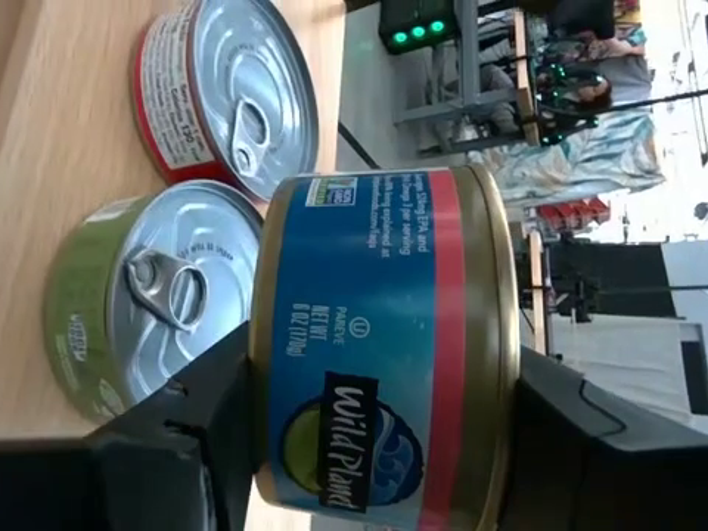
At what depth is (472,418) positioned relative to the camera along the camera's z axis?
0.255 ft

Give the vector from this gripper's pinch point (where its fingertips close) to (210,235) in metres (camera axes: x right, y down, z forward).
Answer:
(-0.047, -0.028, 0.044)

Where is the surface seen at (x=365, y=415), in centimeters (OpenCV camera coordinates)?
(0.2, 2.5, 7.9)

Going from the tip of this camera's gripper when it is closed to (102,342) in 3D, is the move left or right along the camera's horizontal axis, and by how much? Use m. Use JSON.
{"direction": "left", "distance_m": 0.065}

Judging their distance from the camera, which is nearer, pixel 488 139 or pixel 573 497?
pixel 573 497

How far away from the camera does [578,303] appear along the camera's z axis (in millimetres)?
2961

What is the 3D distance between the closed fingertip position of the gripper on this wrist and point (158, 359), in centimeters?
6.0

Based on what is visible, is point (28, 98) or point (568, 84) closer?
point (28, 98)

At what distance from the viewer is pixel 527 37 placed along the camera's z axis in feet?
9.027

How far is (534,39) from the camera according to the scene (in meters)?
2.943

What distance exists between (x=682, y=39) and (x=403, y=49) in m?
2.029

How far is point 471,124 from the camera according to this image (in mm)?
3361

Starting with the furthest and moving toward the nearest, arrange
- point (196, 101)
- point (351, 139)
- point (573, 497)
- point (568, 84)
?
point (568, 84) → point (351, 139) → point (196, 101) → point (573, 497)

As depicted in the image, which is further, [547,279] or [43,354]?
[547,279]

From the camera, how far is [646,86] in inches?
144.13

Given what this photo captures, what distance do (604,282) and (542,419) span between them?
323.4 cm

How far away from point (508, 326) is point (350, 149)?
2.506m

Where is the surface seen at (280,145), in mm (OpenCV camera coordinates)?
(-30, -49, 193)

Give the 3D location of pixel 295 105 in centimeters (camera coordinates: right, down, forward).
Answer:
(-2.6, -7.0, 20.7)

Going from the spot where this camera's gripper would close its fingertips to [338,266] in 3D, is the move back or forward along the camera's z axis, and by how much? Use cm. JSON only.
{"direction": "back", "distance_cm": 2.8}

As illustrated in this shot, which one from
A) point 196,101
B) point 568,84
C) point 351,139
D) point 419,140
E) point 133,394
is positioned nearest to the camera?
point 133,394

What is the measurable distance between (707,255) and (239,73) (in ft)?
14.674

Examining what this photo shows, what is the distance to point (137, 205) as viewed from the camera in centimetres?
13.4

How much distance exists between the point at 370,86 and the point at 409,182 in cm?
294.0

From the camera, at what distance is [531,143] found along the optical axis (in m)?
3.179

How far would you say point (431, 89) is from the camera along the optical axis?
3.331 metres

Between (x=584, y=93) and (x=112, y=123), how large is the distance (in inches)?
143.20
